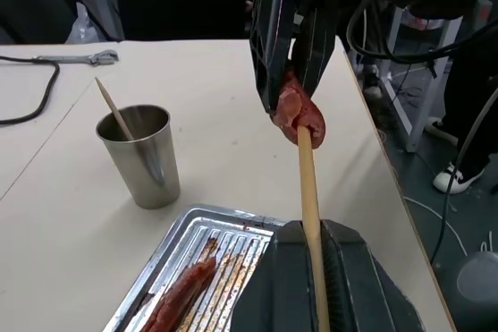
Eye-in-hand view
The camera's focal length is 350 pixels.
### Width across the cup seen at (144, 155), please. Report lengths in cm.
5 cm.

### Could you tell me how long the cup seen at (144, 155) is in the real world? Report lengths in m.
0.10 m.

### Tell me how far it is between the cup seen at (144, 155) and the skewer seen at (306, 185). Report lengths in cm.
24 cm.

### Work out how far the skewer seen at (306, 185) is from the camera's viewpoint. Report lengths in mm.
108 mm.

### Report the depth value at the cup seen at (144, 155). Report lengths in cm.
31 cm.

